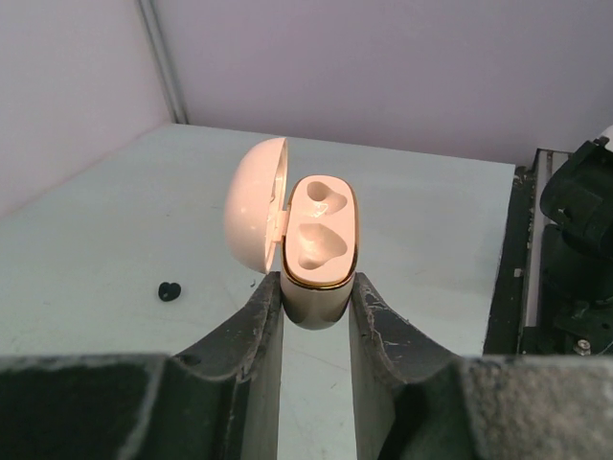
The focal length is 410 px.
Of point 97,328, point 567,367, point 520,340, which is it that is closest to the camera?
point 567,367

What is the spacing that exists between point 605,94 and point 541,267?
31.6 cm

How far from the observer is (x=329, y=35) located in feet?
2.231

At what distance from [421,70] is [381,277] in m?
0.373

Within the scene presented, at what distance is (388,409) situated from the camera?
6.0cm

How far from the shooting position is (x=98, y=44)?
0.732 m

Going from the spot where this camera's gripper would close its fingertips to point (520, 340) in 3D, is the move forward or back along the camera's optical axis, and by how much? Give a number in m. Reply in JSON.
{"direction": "forward", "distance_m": 0.226}

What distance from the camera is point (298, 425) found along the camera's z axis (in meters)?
0.335

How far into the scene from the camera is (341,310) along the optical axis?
12.3 cm

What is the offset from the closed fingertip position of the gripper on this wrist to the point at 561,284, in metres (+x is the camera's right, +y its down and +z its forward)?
(0.240, 0.034, 0.232)

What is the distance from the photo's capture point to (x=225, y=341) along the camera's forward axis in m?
0.087

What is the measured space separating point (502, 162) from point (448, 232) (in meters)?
0.252

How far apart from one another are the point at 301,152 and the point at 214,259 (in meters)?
0.288

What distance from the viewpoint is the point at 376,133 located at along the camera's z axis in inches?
29.36

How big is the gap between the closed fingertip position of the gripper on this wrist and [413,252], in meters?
0.359

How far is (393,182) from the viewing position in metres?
0.615

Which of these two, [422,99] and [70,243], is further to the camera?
[422,99]

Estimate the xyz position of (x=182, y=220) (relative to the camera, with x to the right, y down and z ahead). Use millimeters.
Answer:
(-174, -13, 591)

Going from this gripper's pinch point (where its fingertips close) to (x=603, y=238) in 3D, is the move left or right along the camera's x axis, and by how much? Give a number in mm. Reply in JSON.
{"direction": "right", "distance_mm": 226}

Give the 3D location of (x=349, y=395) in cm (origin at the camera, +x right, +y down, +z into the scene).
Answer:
(3.7, 14.2, 35.1)

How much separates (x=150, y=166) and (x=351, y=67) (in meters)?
0.391

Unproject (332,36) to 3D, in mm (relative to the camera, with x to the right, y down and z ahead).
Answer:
(44, -319, 678)

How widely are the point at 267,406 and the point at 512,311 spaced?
0.387m

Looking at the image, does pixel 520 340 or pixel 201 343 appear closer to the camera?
pixel 201 343

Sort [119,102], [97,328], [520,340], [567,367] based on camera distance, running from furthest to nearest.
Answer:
[119,102], [97,328], [520,340], [567,367]

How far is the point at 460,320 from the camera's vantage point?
40.0cm

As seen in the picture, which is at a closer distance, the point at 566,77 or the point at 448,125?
the point at 566,77
